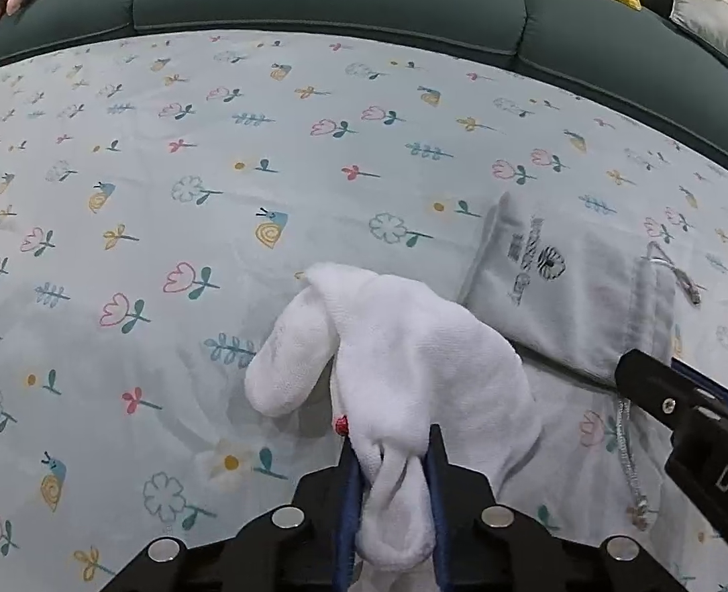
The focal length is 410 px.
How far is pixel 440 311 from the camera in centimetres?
11.7

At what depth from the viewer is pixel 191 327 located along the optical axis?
0.472 ft

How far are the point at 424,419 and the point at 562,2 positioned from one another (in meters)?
0.796

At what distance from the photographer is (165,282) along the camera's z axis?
0.153m

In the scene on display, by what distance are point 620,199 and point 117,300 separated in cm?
26.0

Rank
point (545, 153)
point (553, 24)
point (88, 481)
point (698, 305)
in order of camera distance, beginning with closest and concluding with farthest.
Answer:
point (88, 481)
point (698, 305)
point (545, 153)
point (553, 24)

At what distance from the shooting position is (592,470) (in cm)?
12.6

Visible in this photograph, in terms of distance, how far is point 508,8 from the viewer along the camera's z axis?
0.523 meters

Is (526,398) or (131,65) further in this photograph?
(131,65)

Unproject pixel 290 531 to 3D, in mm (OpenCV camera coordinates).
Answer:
(-15, 45, 70)

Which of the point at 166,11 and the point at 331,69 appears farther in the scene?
the point at 166,11

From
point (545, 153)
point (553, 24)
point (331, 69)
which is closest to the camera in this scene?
point (545, 153)

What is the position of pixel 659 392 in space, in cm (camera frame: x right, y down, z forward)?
(9.9, 3.1, 11.1)

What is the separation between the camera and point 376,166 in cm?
19.2

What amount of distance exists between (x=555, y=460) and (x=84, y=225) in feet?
0.745

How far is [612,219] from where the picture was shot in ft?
0.629

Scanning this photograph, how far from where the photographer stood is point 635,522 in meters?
0.115

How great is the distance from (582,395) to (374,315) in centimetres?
9.1

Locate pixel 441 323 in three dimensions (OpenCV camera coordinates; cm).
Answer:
(2.2, 0.8, 11.5)

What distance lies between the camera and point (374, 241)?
169mm

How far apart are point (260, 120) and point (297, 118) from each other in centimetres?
2.0

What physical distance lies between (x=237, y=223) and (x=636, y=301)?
18.0 cm

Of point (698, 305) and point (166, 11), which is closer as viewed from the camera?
point (698, 305)
